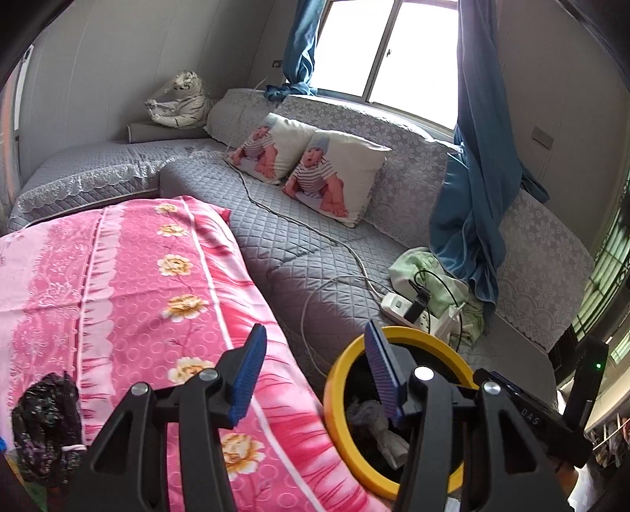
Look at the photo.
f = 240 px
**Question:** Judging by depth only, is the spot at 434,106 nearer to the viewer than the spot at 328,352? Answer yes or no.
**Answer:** no

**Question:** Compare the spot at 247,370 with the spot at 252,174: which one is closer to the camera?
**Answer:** the spot at 247,370

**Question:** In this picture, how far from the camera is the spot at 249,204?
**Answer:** 31.9 inches

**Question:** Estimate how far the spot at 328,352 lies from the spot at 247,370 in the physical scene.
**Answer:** 17.9 inches

